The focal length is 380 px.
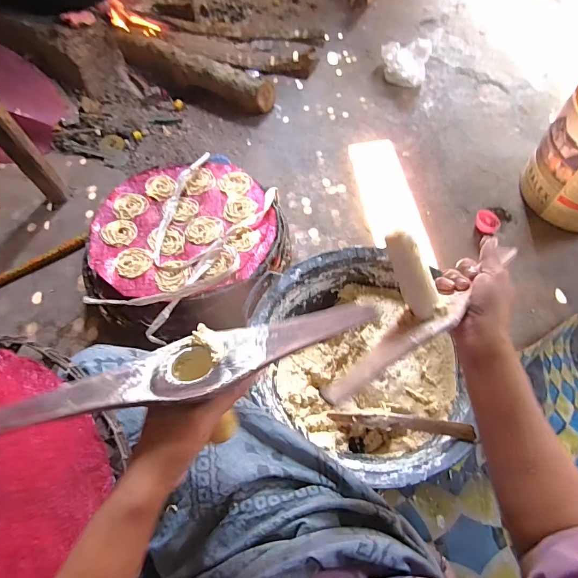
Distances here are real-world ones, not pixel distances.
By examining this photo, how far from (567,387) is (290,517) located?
694 mm

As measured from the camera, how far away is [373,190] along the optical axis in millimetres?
1024

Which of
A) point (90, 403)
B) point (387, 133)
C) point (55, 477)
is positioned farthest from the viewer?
point (387, 133)

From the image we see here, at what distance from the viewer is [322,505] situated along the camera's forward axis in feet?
1.327

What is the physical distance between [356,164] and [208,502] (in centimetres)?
90.3

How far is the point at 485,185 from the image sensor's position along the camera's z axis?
1026 millimetres

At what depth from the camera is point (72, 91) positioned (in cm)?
122.4

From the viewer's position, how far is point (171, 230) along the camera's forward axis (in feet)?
2.635

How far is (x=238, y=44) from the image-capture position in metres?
1.362

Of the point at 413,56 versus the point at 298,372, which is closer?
the point at 298,372

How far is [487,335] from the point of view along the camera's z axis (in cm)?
39.0

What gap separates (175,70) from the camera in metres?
1.206

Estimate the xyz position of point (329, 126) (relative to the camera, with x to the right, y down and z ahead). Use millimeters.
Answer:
(122, -467, 1135)

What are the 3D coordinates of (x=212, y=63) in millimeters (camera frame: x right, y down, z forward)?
(-220, -654, 1168)

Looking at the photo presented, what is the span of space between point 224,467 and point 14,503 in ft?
0.648

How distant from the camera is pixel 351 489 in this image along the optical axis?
1.432 ft

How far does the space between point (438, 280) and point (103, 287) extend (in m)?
0.646

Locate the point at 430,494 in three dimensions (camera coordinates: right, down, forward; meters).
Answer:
(0.265, 0.387, 0.669)

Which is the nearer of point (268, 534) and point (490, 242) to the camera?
point (268, 534)

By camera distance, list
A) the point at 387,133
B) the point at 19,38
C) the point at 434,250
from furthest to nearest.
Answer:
the point at 19,38 → the point at 387,133 → the point at 434,250

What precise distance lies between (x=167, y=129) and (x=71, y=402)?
110.2 cm

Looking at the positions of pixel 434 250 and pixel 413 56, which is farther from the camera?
pixel 413 56

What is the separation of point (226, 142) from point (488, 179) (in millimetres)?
752
